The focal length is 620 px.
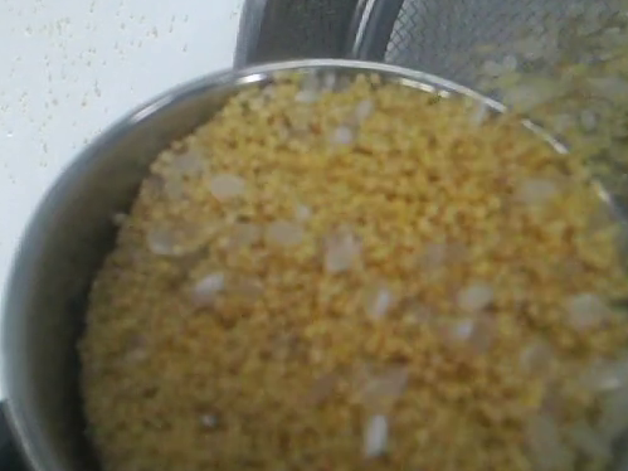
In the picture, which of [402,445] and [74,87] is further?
[74,87]

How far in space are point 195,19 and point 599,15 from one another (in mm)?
160

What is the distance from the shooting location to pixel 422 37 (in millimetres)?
179

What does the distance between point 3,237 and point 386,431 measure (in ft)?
1.111

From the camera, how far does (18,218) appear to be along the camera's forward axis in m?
0.341

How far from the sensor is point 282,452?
66 millimetres

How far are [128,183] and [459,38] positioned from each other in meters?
0.116

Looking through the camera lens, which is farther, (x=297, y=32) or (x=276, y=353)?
(x=297, y=32)

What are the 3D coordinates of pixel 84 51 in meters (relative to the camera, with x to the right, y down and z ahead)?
(-0.114, -0.092, 0.306)

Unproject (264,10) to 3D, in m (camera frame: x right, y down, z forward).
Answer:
(-0.013, -0.059, 0.159)

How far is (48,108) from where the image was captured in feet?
1.071

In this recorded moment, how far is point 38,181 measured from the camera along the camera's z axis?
330 millimetres

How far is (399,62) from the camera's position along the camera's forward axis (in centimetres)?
18.5

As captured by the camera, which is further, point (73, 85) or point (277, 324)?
point (73, 85)

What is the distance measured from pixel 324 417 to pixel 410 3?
5.77 inches

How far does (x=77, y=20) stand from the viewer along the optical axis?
31.2 cm

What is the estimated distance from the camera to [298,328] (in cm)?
7.2
